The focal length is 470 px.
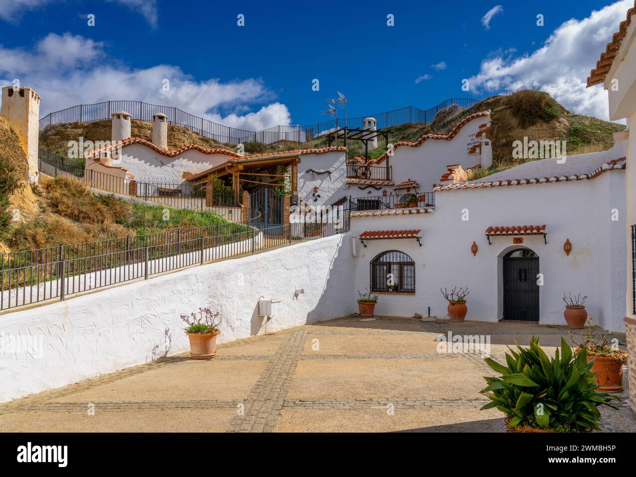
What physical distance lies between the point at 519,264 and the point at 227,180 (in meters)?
13.8

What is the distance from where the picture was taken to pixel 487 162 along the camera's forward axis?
2266cm

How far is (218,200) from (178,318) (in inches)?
410

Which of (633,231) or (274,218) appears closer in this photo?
(633,231)

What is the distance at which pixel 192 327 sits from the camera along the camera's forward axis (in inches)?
429

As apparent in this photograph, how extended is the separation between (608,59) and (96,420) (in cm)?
910

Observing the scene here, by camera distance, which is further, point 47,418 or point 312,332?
point 312,332

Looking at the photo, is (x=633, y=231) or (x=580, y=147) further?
(x=580, y=147)

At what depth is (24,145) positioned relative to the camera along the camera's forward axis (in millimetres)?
15876

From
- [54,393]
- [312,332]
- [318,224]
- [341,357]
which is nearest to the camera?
[54,393]

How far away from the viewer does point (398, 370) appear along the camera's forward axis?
9514mm

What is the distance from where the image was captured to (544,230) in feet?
49.3

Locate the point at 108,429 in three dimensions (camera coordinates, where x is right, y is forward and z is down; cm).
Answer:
(-278, 621, 253)

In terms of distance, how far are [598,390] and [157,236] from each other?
10.6 meters

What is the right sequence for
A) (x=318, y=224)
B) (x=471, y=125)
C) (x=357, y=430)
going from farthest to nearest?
(x=471, y=125) → (x=318, y=224) → (x=357, y=430)

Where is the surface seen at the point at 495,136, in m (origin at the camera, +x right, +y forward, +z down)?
(8.85, 23.47, -5.10)

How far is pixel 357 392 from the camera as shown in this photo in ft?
25.9

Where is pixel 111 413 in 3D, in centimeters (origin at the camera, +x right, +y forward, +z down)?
(-304, 688, 257)

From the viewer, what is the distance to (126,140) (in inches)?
912

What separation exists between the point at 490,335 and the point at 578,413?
8.64 m

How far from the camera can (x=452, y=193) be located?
1703 cm

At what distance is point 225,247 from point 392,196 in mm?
11711

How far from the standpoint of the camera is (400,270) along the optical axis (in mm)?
18215
